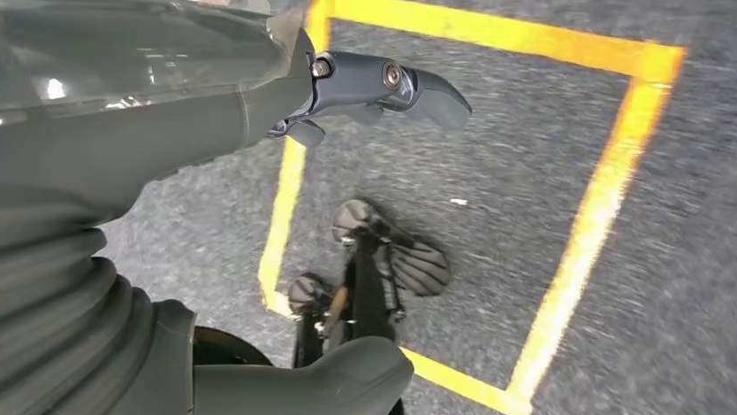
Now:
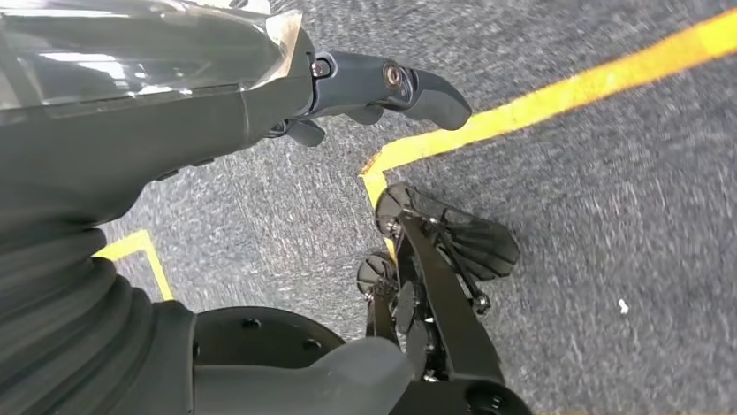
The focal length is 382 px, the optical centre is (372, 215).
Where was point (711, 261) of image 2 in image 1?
[608, 292]
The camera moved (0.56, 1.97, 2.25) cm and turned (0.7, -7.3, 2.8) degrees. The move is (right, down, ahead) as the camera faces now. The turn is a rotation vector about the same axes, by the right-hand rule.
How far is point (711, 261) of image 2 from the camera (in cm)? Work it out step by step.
Match in image 1: (608, 292)
Lens distortion: small
Without the rotation = (608, 292) rotated by (-0.7, 7.3, -2.8) degrees = (686, 290)
Shift in y = 290 − 261 = 29 px
Pixels from centre = 290 − 215 = 75 px
Depth = (focal length × move down − pixels from centre × move ahead) / shift = (382 × 1.97 − 75 × 2.25) / 29 = (752.54 − 168.75) / 29 = 583.79 / 29 = 20.1 cm
